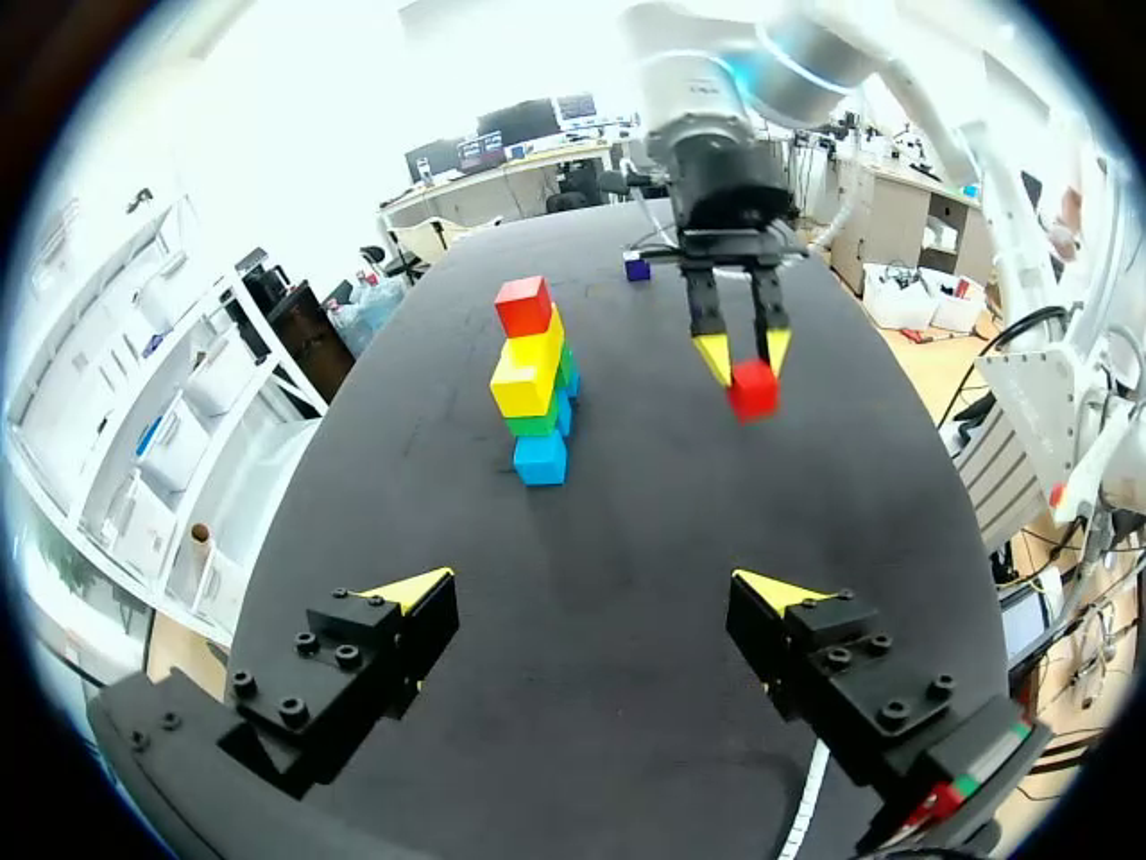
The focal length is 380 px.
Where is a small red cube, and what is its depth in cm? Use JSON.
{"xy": [754, 393], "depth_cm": 24.6}
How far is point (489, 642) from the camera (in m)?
0.208
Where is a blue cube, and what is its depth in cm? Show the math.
Position in the image: (539, 455)
Edge pixels: (540, 438), (540, 484)
Size in the image = 484 - 438 = 46 px
Actual size: about 3.4 cm
Depth = focal length * actual size / size in the image = 380 * 3.4 / 46 = 28.1 cm
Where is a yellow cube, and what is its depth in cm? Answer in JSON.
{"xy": [523, 380], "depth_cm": 22.1}
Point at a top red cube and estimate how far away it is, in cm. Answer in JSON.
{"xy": [523, 303], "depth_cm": 22.9}
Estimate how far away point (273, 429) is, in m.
1.433
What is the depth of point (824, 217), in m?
1.889
